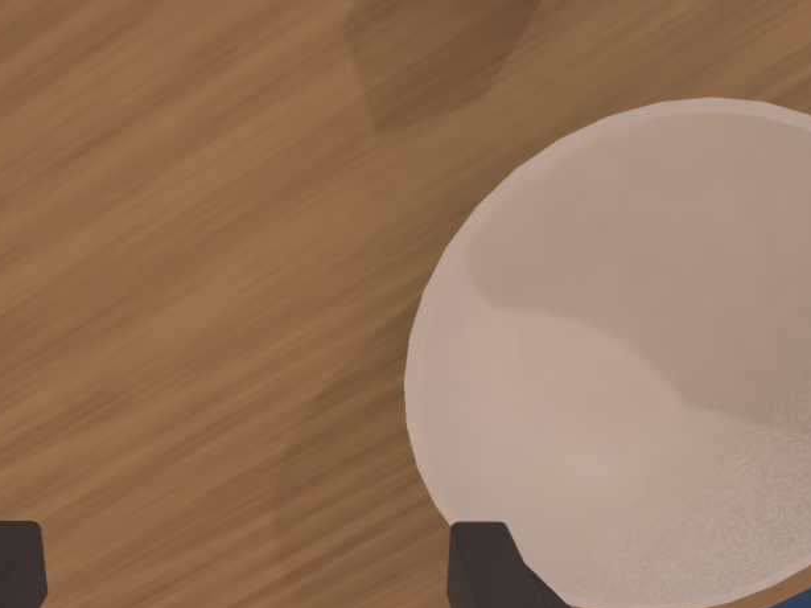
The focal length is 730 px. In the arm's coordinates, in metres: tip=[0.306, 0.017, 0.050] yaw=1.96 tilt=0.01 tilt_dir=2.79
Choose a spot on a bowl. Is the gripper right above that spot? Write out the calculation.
Bowl: at (658, 356)
Where the gripper would land: (275, 349)
Gap right in the picture ~ 0.114 m
Gap up in the picture ~ -0.001 m
Picture right, in the arm's axes = (cos(yaw), sin(yaw)) = (cos(1.96), sin(1.96)) = (-0.379, 0.925)
Picture up, in the arm's axes = (-sin(yaw), cos(yaw)) = (-0.925, -0.379)
Move = gap right * picture right + gap up * picture up = 0.114 * (-0.379, 0.925) + (-0.001) * (-0.925, -0.379) = (-0.042, 0.106) m
Goal = tip + move = (0.306, 0.017) + (-0.042, 0.106) = (0.264, 0.123) m
Length of the move = sqrt((-0.042)**2 + 0.106**2) = 0.114 m
Lined up (within 0.02 m)? 0.114 >= 0.02, so no
